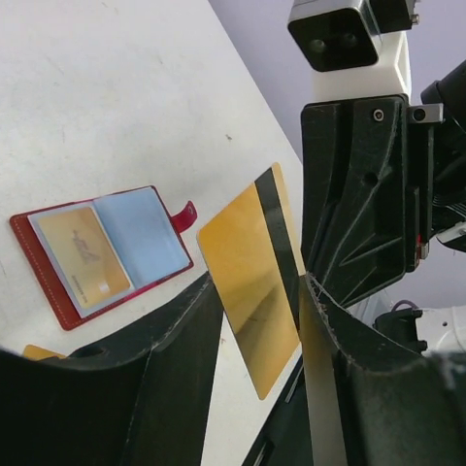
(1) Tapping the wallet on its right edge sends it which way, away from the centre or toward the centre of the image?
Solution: away from the centre
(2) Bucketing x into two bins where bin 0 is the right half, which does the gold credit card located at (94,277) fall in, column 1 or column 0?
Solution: column 1
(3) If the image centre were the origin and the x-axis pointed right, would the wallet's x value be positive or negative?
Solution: negative
